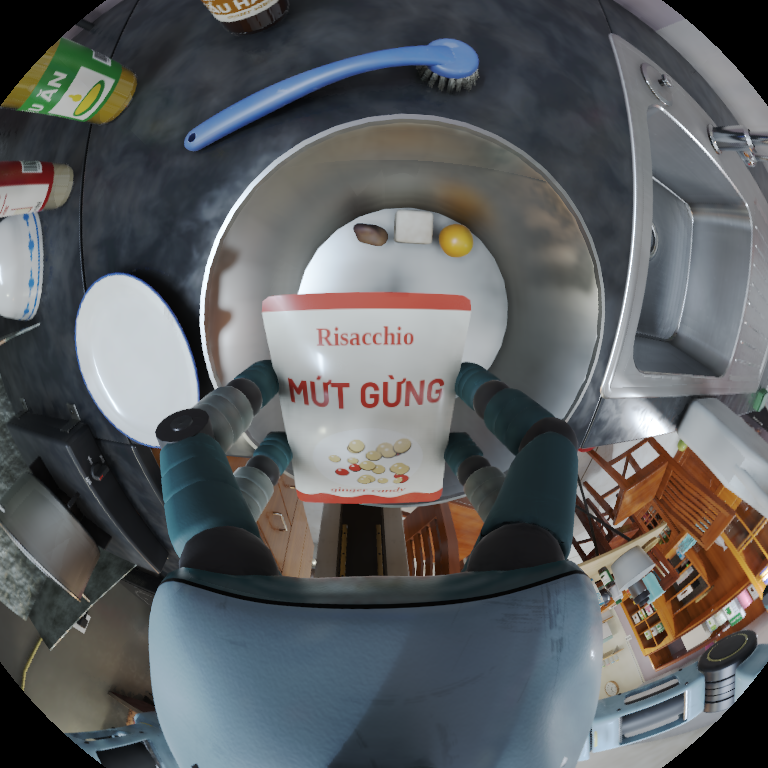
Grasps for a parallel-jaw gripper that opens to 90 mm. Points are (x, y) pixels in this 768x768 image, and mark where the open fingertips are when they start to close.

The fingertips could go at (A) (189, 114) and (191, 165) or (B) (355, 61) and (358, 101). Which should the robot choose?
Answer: B

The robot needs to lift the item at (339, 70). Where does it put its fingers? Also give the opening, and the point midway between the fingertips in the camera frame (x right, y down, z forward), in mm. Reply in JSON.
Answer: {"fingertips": [[345, 57], [353, 107]], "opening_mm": 57, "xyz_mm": [-27, -233, 130]}

